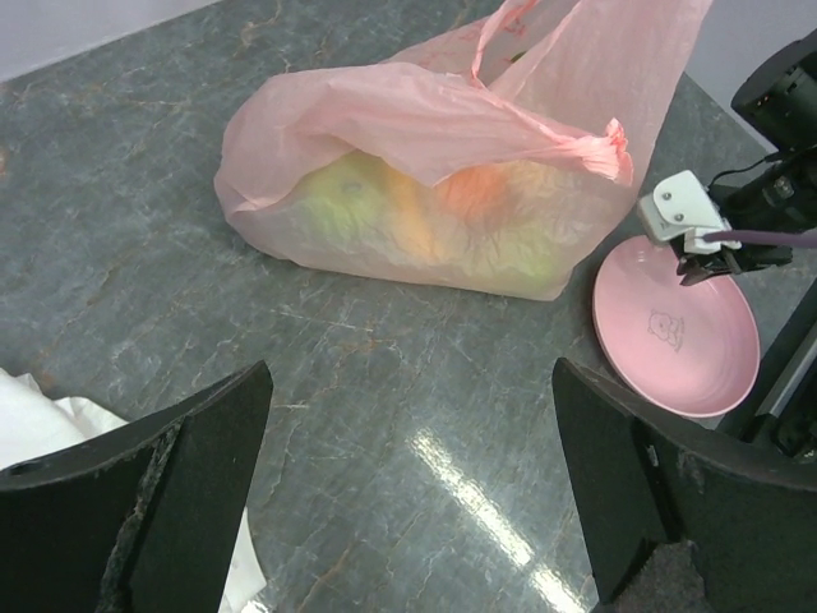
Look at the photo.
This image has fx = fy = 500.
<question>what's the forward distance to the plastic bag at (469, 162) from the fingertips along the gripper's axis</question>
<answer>16.8 cm</answer>
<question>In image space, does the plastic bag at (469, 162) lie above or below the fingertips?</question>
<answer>above</answer>
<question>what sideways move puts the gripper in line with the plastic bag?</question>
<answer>3.3 cm to the right</answer>
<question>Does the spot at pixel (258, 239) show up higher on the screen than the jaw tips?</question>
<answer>yes</answer>
